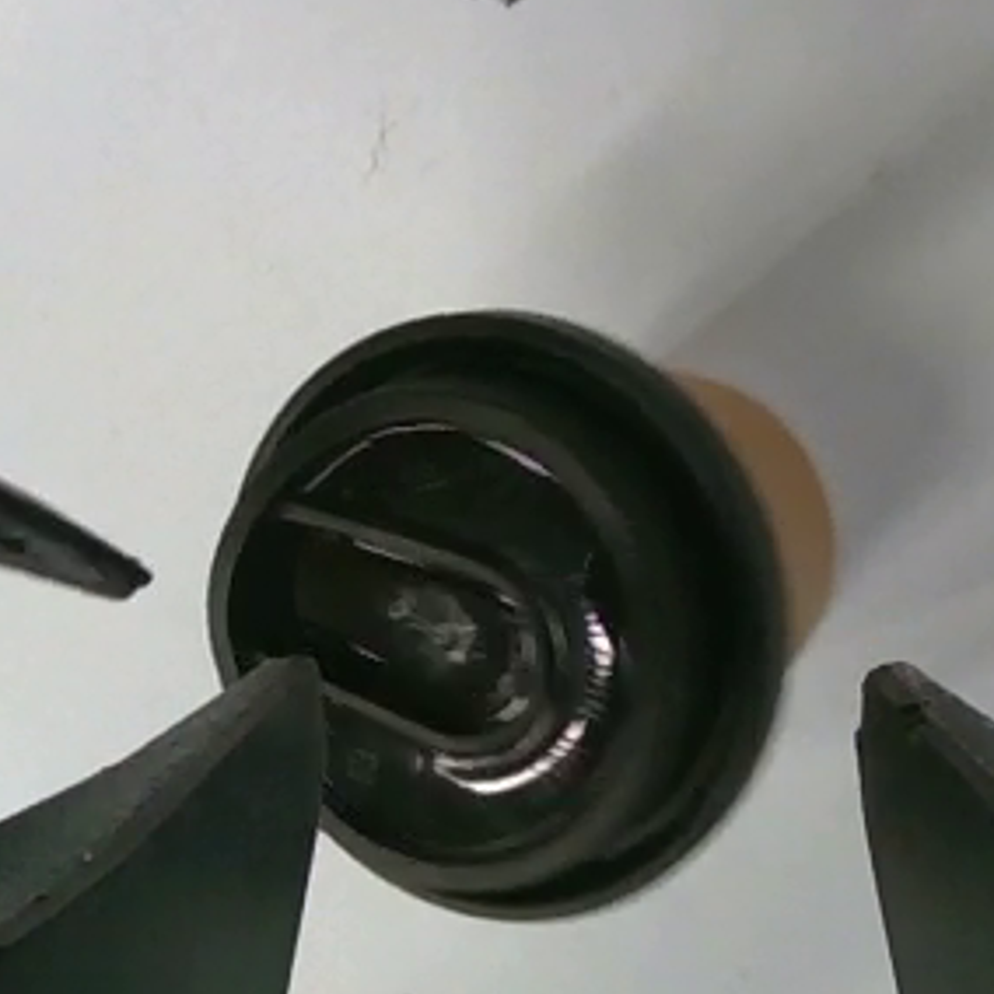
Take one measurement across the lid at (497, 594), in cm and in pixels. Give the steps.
True span ≈ 8.5 cm
Edges: (339, 357), (673, 858)
Span in the image = √((673 − 339)² + (858 − 357)²) = 602 px
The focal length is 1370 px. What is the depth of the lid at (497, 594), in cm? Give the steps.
Distance from the camera = focal length × true span / span in the image = 1370 × 8.5 / 602 = 19.3 cm
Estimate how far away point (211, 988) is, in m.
0.107
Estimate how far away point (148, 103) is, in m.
0.322
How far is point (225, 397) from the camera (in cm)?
32.5
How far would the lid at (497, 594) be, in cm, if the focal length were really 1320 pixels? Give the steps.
Distance from the camera = focal length × true span / span in the image = 1320 × 8.5 / 602 = 18.6 cm
